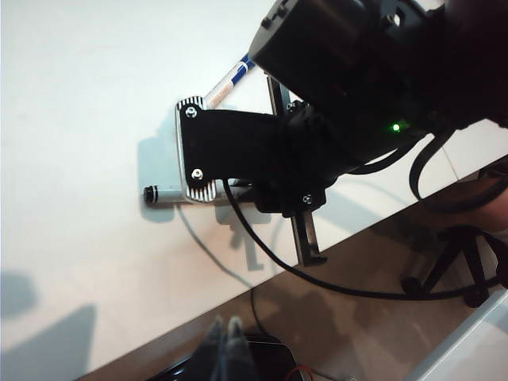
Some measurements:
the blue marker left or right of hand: left
